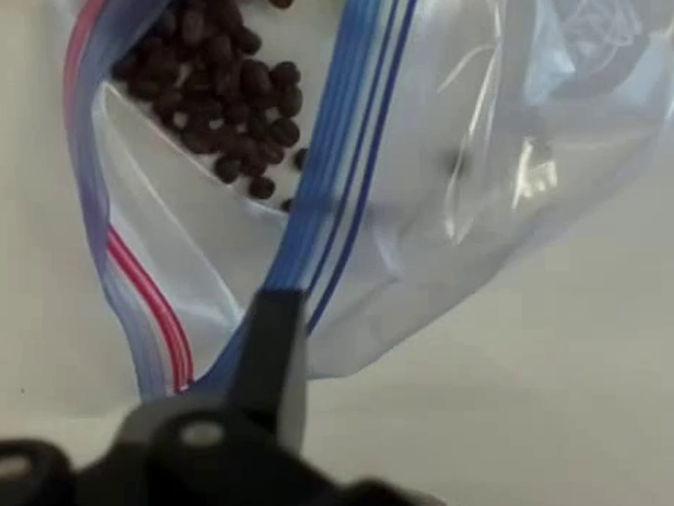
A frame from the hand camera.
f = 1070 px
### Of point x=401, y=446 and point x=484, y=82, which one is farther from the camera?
point x=401, y=446

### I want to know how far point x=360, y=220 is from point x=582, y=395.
9.5 in

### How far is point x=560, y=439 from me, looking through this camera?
18.8 in

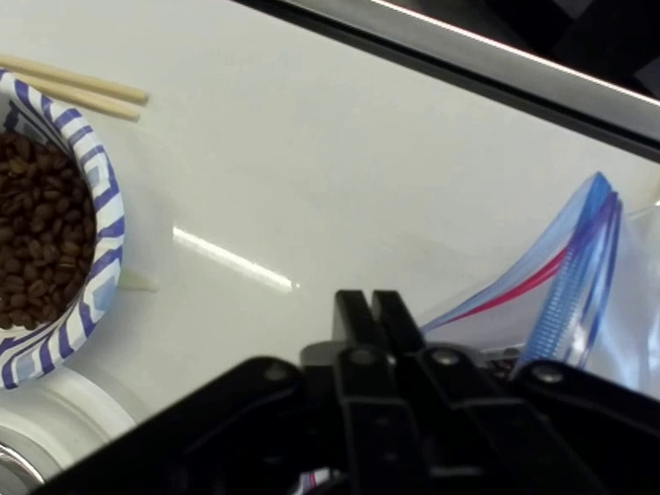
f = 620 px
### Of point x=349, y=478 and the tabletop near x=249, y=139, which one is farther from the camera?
the tabletop near x=249, y=139

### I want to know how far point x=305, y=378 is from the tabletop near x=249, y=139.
7.5 in

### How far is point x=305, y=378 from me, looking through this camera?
5.0 in

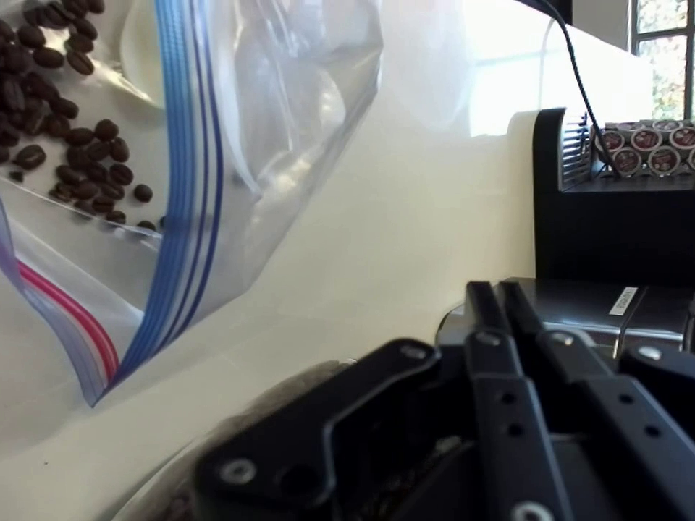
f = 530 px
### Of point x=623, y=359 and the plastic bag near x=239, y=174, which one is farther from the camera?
the plastic bag near x=239, y=174

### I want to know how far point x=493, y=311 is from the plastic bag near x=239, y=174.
3.9 in

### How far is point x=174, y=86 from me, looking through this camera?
6.7 in

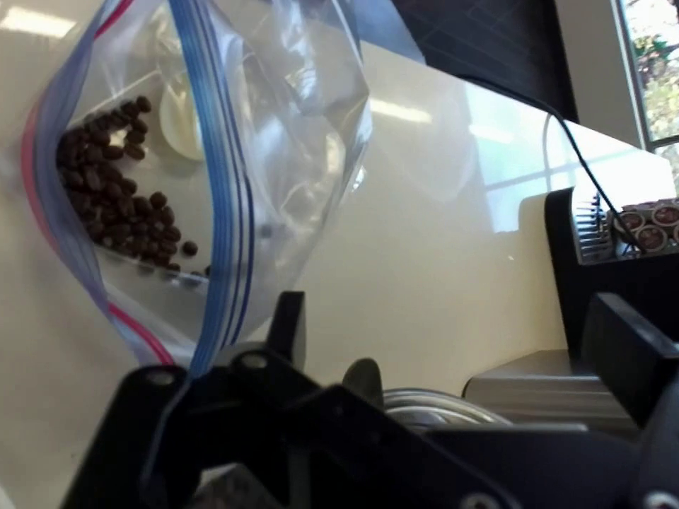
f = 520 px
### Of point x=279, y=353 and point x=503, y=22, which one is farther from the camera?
point x=503, y=22

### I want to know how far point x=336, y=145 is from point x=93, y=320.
5.8 in

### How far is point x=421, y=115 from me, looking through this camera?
21.1 in

